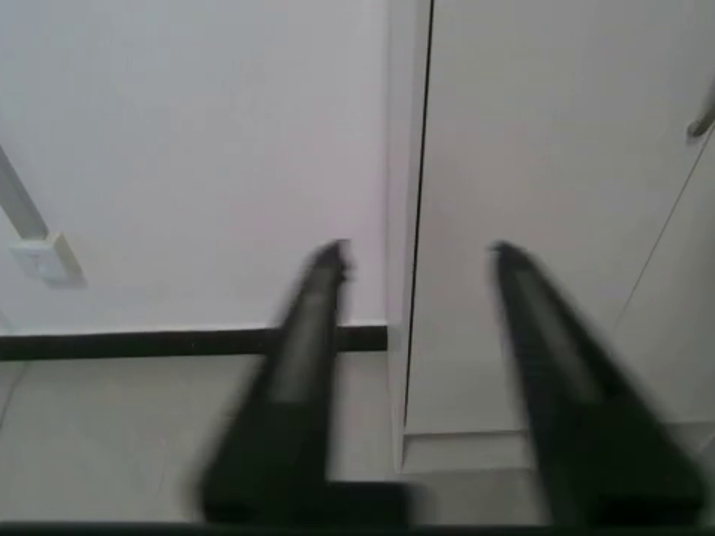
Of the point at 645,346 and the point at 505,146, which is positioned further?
the point at 645,346

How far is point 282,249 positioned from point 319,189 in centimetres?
14.1

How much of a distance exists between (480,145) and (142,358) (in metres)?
0.874

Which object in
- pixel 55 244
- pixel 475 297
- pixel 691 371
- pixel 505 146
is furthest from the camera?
pixel 55 244

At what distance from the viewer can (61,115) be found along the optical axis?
0.725 metres

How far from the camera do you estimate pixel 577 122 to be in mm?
428

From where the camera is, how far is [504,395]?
71.1 centimetres

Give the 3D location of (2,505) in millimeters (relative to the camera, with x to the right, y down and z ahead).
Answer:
(-606, 406, 840)

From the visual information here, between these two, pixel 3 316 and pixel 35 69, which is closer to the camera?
pixel 35 69

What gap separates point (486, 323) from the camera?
59.9 centimetres

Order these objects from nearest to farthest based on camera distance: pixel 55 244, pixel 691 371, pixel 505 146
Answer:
pixel 505 146 → pixel 691 371 → pixel 55 244

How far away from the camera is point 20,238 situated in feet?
2.769

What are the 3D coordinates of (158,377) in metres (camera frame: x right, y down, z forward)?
(-0.408, 0.225, 1.004)

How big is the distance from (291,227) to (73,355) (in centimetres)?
56.3

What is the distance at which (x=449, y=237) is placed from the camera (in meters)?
0.505

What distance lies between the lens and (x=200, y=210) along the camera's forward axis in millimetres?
827

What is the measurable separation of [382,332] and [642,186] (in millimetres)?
631

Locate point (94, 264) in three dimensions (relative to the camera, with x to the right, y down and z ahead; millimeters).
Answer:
(-476, -6, 892)

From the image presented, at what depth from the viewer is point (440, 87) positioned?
0.403 m

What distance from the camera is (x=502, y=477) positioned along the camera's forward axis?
877 millimetres

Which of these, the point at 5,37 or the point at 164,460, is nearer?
the point at 5,37

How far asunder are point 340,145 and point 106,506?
72.5 cm

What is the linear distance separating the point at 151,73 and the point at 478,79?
0.501 meters
